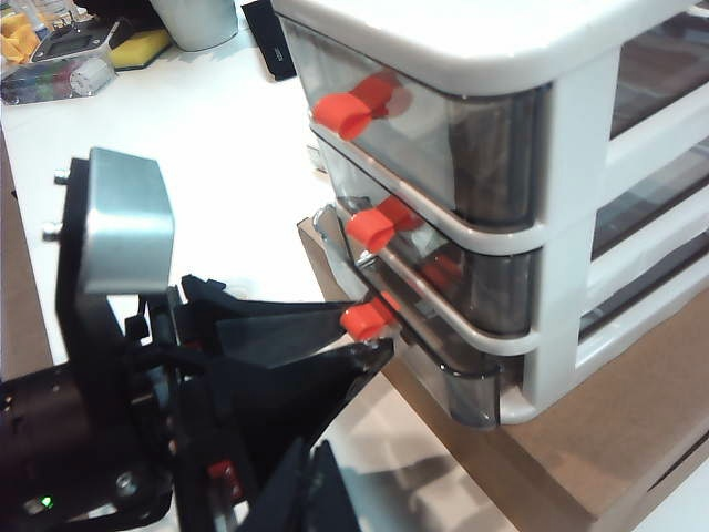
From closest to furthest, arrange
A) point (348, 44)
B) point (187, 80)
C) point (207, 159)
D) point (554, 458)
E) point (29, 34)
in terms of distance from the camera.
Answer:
1. point (348, 44)
2. point (554, 458)
3. point (207, 159)
4. point (187, 80)
5. point (29, 34)

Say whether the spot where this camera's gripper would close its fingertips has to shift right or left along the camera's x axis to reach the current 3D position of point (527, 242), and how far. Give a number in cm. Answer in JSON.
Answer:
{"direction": "right", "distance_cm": 5.7}

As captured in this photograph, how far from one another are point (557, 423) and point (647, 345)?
0.057m

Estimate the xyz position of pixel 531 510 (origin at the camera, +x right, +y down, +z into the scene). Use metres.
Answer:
(0.077, 0.112, 0.230)

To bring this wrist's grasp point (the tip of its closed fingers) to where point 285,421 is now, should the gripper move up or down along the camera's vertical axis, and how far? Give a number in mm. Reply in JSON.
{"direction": "down", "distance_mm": 26}

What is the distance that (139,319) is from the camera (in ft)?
0.751

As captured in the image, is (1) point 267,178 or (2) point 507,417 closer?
(2) point 507,417

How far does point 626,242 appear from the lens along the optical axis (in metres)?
0.185

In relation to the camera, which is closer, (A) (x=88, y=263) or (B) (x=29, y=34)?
(A) (x=88, y=263)

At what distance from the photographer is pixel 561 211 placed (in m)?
0.143

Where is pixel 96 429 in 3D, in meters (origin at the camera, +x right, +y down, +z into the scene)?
(-0.089, 0.056, 0.172)

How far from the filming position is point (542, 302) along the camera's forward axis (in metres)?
0.165

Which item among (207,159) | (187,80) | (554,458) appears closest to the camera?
(554,458)

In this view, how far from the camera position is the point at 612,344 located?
215 millimetres

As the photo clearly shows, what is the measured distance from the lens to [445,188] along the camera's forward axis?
0.156 m

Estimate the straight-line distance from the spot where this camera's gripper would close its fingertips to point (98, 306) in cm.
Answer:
9.0

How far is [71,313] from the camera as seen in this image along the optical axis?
0.145 m

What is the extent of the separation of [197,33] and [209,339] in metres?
0.828

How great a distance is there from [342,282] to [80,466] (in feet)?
0.490

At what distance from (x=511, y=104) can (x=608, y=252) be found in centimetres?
8.7

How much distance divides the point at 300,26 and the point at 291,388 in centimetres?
14.3

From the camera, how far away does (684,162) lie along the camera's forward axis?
191 mm

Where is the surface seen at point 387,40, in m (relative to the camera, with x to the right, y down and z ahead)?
(0.007, -0.063, 0.143)

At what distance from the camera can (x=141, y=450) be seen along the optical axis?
0.564 ft

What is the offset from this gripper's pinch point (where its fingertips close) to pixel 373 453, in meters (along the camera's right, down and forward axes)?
(0.017, 0.079, 0.213)

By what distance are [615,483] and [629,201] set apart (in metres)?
0.104
